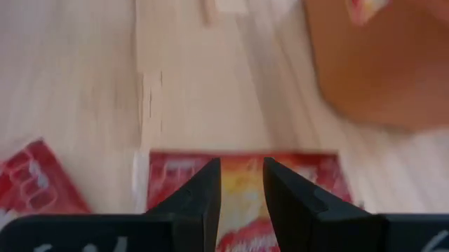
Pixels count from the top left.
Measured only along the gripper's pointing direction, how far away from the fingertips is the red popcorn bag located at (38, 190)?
Roughly 1.6 cm ahead of the tips.
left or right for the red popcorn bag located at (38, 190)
Hmm, left.
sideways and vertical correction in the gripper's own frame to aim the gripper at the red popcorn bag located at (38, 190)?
Move the gripper 12.1 cm to the left and 2.6 cm down.
